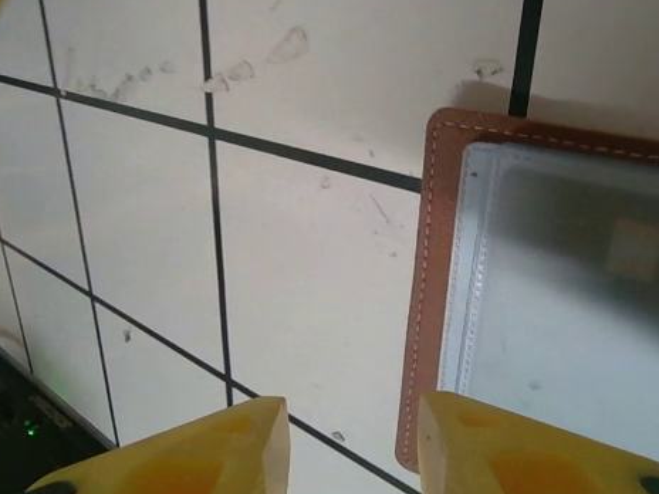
depth from camera for the surface at <636, 293>
Use cm.
=> Approximately 10.4 cm
In this picture, how far from the camera is the surface at <415, 383>? Use cm.
=> Approximately 15.6 cm
What is the depth value of the surface at <31, 463>? Use cm.
=> Approximately 34.2 cm
The surface at <475, 293> or the surface at <75, 305>, which one's closer?
=> The surface at <475, 293>
Does the camera see the surface at <60, 277> from a shorter distance than the surface at <581, 425>? Reply YES or NO.
=> NO
How long would a straight line from the surface at <75, 305> to the surface at <415, 383> be? Use cm.
=> Approximately 21.3 cm
